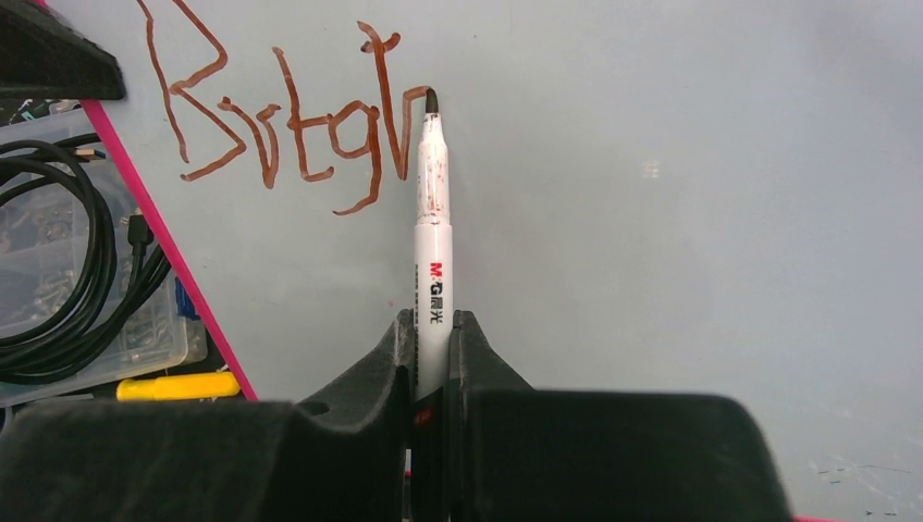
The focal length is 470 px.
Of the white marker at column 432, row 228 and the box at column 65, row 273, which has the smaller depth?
The white marker.
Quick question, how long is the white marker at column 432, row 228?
7.2 centimeters.
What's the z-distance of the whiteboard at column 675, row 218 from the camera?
15.4 centimeters.
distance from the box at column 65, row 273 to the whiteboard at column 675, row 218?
37.5 centimeters.
